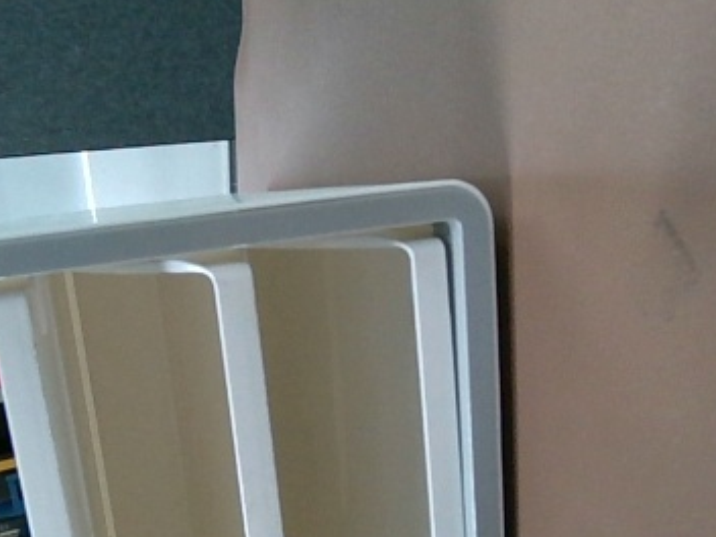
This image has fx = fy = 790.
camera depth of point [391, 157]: 35.4cm.
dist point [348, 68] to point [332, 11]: 3.6cm.
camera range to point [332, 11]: 40.9cm.
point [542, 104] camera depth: 24.0cm.
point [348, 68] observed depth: 39.4cm.
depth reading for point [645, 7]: 19.5cm.
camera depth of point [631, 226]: 20.7cm.
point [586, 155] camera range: 22.2cm.
